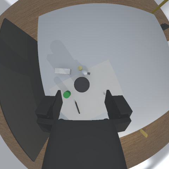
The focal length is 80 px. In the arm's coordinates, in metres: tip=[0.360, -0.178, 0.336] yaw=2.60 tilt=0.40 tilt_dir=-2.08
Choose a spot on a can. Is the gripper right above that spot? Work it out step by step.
Can: at (81, 84)
Spot straight below the gripper: (84, 83)
Gap right in the picture ≈ -0.011 m
Gap up in the picture ≈ -0.004 m
Picture right, in the arm's axes = (cos(yaw), sin(yaw)) = (cos(2.60), sin(2.60)) = (-0.857, 0.516)
Picture up, in the arm's axes = (-sin(yaw), cos(yaw)) = (-0.516, -0.857)
Move = gap right × picture right + gap up × picture up = -0.011 × (-0.857, 0.516) + (-0.004) × (-0.516, -0.857) = (0.011, -0.002) m
Goal = tip + move = (0.360, -0.178) + (0.011, -0.002) = (0.371, -0.180) m
Distance to move = √(0.011² + (-0.002)²) = 0.011 m
Lined up (within 0.02 m)? 0.011 < 0.02, so yes
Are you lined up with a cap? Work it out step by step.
Cap: at (80, 68)
Spot straight below the gripper: (84, 83)
Gap right in the picture ≈ -0.024 m
Gap up in the picture ≈ 0.084 m
Picture right, in the arm's axes = (cos(yaw), sin(yaw)) = (cos(2.60), sin(2.60)) = (-0.857, 0.516)
Picture up, in the arm's axes = (-sin(yaw), cos(yaw)) = (-0.516, -0.857)
Move = gap right × picture right + gap up × picture up = -0.024 × (-0.857, 0.516) + 0.084 × (-0.516, -0.857) = (-0.023, -0.084) m
Goal = tip + move = (0.360, -0.178) + (-0.023, -0.084) = (0.337, -0.262) m
Distance to move = √((-0.023)² + (-0.084)²) = 0.087 m
Lined up (within 0.02 m)? 0.087 ≥ 0.02, so no
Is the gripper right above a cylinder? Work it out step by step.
Cylinder: at (67, 94)
Spot straight below the gripper: (84, 83)
Gap right in the picture ≈ -0.097 m
Gap up in the picture ≈ -0.065 m
Picture right, in the arm's axes = (cos(yaw), sin(yaw)) = (cos(2.60), sin(2.60)) = (-0.857, 0.516)
Picture up, in the arm's axes = (-sin(yaw), cos(yaw)) = (-0.516, -0.857)
Move = gap right × picture right + gap up × picture up = -0.097 × (-0.857, 0.516) + (-0.065) × (-0.516, -0.857) = (0.117, 0.006) m
Goal = tip + move = (0.360, -0.178) + (0.117, 0.006) = (0.477, -0.172) m
Distance to move = √(0.117² + 0.006²) = 0.117 m
Lined up (within 0.02 m)? 0.117 ≥ 0.02, so no
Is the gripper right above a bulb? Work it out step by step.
Bulb: at (85, 72)
Spot straight below the gripper: (84, 83)
Gap right in the picture ≈ 0.006 m
Gap up in the picture ≈ 0.055 m
Picture right, in the arm's axes = (cos(yaw), sin(yaw)) = (cos(2.60), sin(2.60)) = (-0.857, 0.516)
Picture up, in the arm's axes = (-sin(yaw), cos(yaw)) = (-0.516, -0.857)
Move = gap right × picture right + gap up × picture up = 0.006 × (-0.857, 0.516) + 0.055 × (-0.516, -0.857) = (-0.034, -0.044) m
Goal = tip + move = (0.360, -0.178) + (-0.034, -0.044) = (0.326, -0.222) m
Distance to move = √((-0.034)² + (-0.044)²) = 0.056 m
Lined up (within 0.02 m)? 0.056 ≥ 0.02, so no
